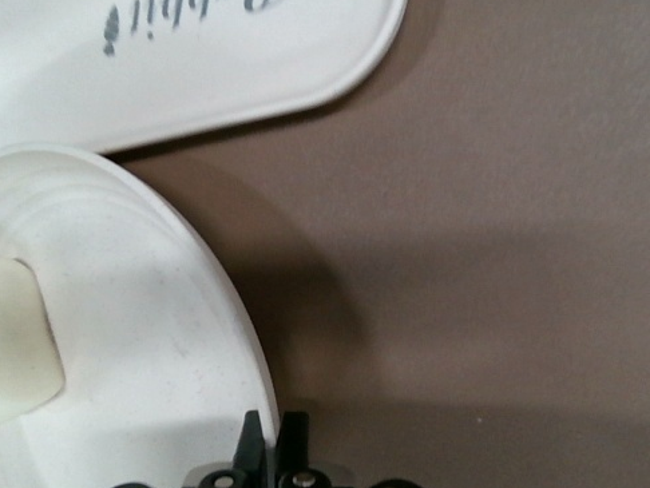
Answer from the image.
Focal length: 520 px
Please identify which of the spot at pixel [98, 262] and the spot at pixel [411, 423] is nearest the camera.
spot at pixel [411, 423]
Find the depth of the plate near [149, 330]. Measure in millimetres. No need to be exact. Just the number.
191
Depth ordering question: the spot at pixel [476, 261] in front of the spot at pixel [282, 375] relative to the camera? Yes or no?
Yes.
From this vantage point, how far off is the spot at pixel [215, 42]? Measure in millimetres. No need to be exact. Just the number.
167
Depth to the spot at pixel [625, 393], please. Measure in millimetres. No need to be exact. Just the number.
137
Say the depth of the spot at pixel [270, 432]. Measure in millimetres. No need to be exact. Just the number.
143
